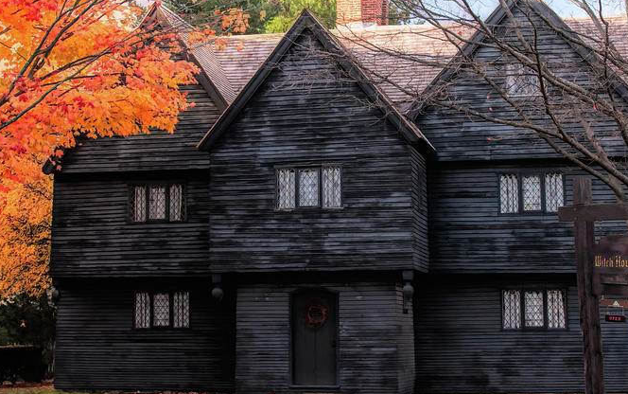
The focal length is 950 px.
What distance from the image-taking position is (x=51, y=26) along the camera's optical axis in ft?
55.3

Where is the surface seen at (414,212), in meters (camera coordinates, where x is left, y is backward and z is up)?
(-2.45, -23.11, -0.38)

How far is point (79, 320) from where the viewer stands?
2621 cm

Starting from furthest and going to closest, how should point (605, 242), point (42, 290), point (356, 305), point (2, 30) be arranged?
point (42, 290), point (356, 305), point (2, 30), point (605, 242)

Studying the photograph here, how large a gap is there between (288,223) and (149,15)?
699 cm

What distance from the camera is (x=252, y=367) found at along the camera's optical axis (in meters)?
23.4

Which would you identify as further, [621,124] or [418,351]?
[418,351]

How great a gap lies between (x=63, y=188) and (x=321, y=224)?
7721mm

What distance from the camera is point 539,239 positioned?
79.3 ft

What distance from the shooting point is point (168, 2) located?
46.2 m

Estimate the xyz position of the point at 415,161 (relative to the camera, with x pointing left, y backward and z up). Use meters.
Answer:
(-2.53, -23.63, 0.88)

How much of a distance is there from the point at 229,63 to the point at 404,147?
7.95m

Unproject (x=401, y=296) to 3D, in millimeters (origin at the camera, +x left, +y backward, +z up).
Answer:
(-2151, -23437, -2454)

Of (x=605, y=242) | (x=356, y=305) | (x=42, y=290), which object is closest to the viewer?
(x=605, y=242)

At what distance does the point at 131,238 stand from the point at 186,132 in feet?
10.5

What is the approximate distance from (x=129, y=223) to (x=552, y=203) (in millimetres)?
11177

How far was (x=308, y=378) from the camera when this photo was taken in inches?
931

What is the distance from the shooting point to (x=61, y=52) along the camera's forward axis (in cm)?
2218

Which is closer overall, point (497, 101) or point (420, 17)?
point (420, 17)

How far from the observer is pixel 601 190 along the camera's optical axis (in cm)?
2425

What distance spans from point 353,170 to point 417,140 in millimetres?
1739

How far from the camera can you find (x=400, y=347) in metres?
23.0
